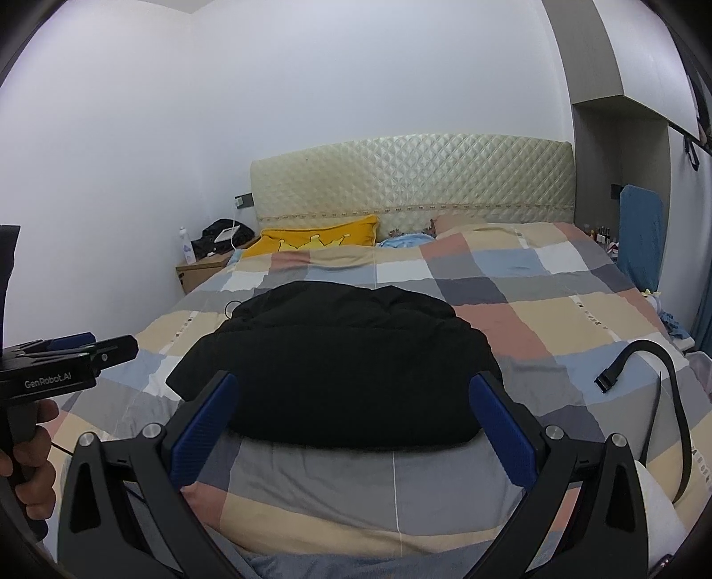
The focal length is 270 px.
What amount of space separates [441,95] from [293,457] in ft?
5.021

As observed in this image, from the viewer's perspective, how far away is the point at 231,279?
1086mm

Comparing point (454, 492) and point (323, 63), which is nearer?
point (454, 492)

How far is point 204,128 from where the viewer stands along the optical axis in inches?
54.35

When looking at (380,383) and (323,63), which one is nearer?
(380,383)

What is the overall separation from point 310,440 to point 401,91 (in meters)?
1.477

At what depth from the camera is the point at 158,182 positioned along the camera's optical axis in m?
1.228

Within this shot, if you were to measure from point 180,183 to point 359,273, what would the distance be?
134.6 centimetres

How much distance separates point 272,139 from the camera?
1359 millimetres

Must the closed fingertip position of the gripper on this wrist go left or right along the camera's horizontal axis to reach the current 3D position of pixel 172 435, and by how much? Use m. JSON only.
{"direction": "left", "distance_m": 0.058}

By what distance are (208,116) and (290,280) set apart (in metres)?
1.359

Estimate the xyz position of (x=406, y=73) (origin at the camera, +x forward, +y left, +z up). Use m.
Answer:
(1.042, -0.280, 1.122)

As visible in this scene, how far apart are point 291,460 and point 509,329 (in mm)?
551

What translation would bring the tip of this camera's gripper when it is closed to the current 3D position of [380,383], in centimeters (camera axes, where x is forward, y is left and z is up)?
(22.6, -3.8, -8.5)

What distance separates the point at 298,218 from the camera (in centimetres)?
142.9

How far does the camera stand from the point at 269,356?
1.269 ft

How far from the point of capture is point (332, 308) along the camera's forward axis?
17.38 inches

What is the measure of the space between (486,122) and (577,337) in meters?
1.138

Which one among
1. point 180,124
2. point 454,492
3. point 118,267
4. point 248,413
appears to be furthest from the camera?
point 180,124

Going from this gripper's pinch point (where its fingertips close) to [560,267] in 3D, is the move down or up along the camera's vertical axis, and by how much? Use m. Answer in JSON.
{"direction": "up", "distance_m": 0.130}

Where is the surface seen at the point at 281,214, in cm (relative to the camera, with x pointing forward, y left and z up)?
(144.1, 38.8, 43.8)

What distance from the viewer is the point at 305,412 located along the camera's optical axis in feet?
1.171

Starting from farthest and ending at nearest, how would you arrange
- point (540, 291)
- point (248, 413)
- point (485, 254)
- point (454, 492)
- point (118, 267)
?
point (118, 267) → point (485, 254) → point (540, 291) → point (248, 413) → point (454, 492)

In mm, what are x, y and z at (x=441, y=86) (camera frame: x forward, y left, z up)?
(1038, -453, 1045)

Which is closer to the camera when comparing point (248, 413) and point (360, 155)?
point (248, 413)

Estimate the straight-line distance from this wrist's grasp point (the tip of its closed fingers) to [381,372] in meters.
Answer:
0.246

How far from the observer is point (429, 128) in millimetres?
1156
